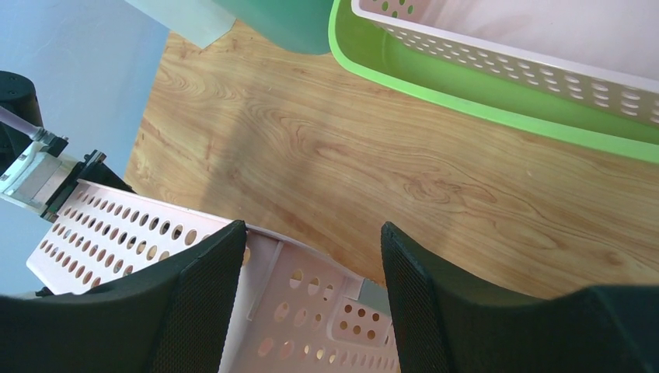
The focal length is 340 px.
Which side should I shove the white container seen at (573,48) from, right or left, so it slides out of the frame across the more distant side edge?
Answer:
Right.
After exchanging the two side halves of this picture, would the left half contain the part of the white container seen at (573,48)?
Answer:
Yes.
